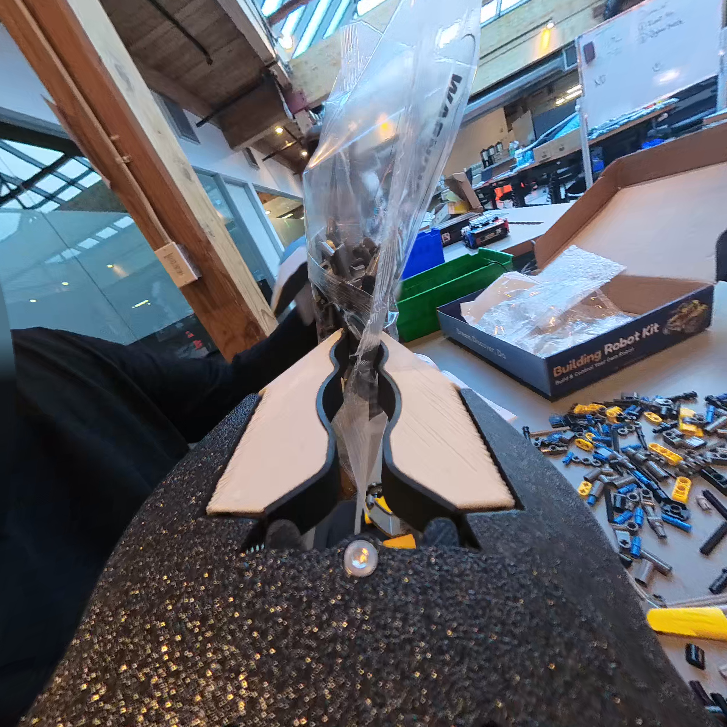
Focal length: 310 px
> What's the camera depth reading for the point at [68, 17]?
2.4 feet.
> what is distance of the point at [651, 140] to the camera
8.9 feet.
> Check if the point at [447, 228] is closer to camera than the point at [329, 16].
Yes.
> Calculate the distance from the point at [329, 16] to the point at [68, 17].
20.0 feet.
